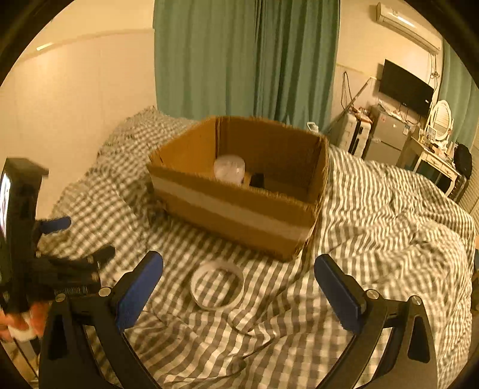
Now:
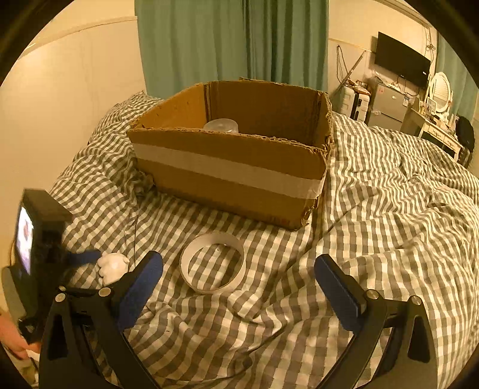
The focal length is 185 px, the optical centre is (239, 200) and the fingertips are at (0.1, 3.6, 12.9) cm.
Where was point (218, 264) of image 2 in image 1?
[220, 287]
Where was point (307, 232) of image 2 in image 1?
[297, 264]
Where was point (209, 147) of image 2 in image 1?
[220, 193]
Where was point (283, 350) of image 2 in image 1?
[270, 356]
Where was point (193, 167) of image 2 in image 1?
[205, 205]
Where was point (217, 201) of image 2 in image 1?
[222, 232]
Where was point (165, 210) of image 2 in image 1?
[175, 234]
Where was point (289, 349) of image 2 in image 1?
[275, 355]
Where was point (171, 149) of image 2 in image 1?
[186, 188]
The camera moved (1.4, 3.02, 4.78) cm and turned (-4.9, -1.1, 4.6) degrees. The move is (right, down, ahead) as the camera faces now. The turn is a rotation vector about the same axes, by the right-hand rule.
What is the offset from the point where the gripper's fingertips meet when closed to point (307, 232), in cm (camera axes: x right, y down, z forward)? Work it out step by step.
In image 1: (297, 264)
Lens distortion: too large to triangulate
Depth by eye ≈ 26.1 cm
Right of the camera ≈ 10.2 cm
Down from the camera ≈ 4.7 cm
Offset = (right, down, depth) − fingertips = (10.2, 4.7, 26.1) − (0.1, 3.6, 12.9) = (10.1, 1.1, 13.2) cm
Between the fingers? no
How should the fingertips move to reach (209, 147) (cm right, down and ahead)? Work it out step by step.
In image 1: (220, 193)
Lens distortion: too large to triangulate
Depth by eye ≈ 19.5 cm
Right of the camera ≈ -3.3 cm
Down from the camera ≈ -5.9 cm
Offset = (right, down, depth) − fingertips = (-3.3, -5.9, 19.5) − (0.1, 3.6, 12.9) = (-3.4, -9.5, 6.6) cm
Between the fingers? no
